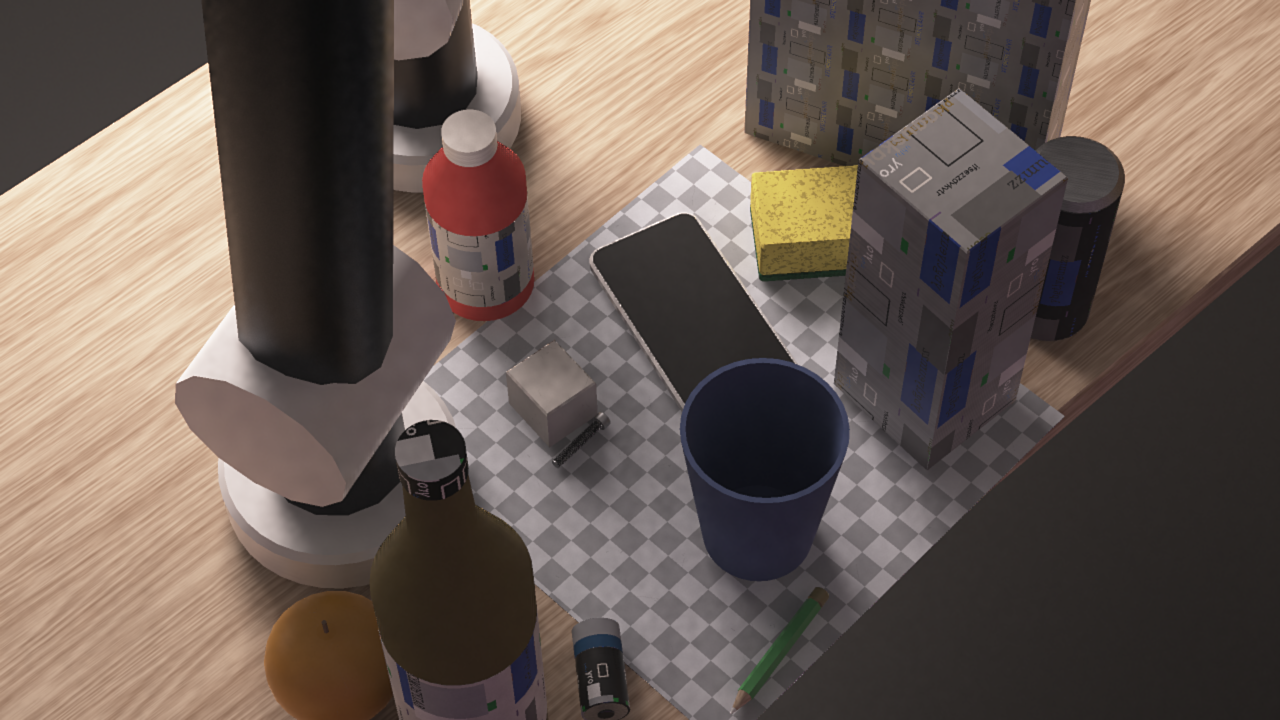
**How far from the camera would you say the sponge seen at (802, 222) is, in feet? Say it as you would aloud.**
five feet

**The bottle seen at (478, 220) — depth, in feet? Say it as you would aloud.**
four feet

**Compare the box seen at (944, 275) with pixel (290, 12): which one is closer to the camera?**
pixel (290, 12)

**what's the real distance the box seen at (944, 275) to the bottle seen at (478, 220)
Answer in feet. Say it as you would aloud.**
one foot

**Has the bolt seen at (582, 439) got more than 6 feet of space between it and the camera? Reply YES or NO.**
NO

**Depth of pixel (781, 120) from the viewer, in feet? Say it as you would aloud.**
five feet

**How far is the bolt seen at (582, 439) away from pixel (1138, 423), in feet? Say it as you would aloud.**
three feet

